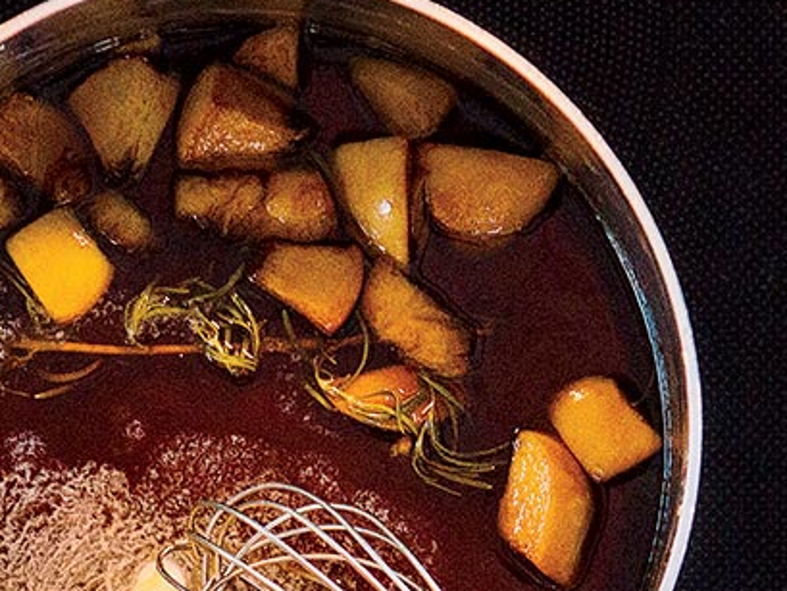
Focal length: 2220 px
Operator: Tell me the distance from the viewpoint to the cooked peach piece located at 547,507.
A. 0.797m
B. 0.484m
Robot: B. 0.484m
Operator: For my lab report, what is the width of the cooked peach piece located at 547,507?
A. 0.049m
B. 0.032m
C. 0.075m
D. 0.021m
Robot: D. 0.021m
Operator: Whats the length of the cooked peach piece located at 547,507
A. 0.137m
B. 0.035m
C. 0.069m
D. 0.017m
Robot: B. 0.035m
